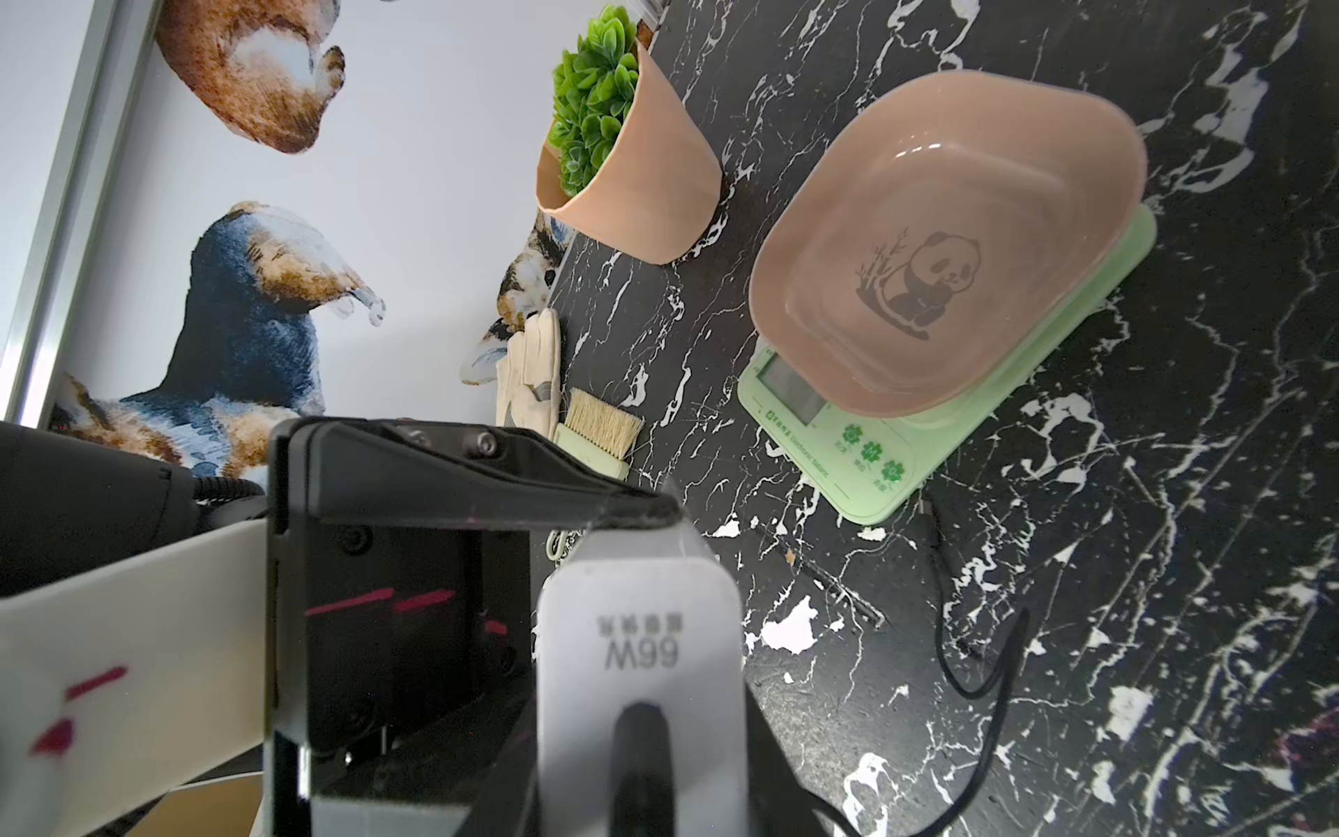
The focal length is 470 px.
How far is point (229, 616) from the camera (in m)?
0.105
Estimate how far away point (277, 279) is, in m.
0.507
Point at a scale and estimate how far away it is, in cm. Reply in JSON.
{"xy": [867, 460], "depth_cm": 25.9}
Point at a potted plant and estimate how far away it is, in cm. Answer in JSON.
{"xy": [630, 169], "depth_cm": 34.4}
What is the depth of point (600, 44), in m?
0.350
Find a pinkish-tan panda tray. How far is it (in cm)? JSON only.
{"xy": [964, 204], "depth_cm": 23.5}
